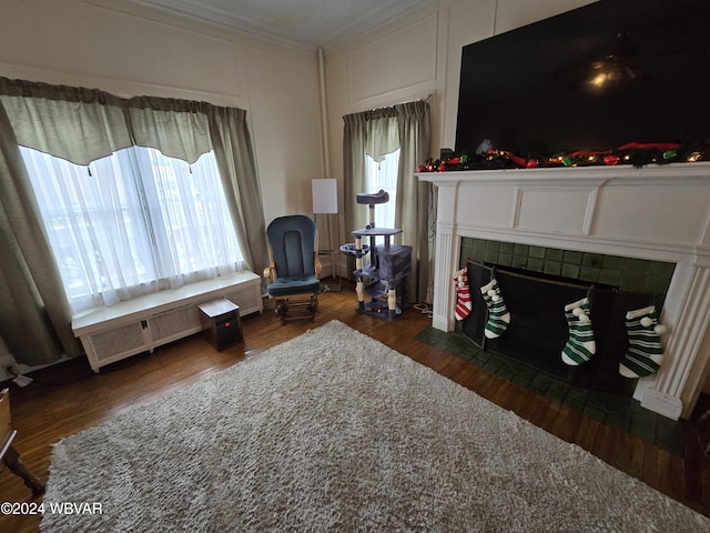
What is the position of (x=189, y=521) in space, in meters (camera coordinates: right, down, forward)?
(-0.72, 1.11, 1.24)

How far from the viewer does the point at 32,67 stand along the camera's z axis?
6.48 feet

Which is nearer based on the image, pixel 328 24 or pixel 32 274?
pixel 32 274

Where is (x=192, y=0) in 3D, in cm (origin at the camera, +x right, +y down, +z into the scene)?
(-138, -225, 241)

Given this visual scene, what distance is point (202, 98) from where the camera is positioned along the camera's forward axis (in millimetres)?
2736

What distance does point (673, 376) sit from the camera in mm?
1643

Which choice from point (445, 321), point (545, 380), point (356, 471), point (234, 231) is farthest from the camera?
point (234, 231)

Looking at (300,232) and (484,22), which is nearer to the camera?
(484,22)

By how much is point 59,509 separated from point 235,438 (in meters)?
0.76

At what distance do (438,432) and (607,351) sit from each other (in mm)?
1234

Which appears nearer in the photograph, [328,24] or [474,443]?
[474,443]

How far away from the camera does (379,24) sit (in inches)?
113

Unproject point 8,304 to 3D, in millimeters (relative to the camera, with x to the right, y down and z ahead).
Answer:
(-2484, 274, 2035)

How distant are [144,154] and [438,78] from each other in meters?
2.70

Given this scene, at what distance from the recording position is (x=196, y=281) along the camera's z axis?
118 inches

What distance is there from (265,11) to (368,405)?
3.47m

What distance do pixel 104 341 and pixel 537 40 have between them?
3.88 metres

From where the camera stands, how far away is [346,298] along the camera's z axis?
11.5 ft

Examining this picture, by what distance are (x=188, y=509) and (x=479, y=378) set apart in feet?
6.12

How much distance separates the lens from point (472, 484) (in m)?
1.34

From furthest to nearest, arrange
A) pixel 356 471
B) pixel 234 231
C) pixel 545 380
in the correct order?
pixel 234 231 > pixel 545 380 > pixel 356 471

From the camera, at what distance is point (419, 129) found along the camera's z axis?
2.72 m

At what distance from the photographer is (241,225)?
10.2 ft
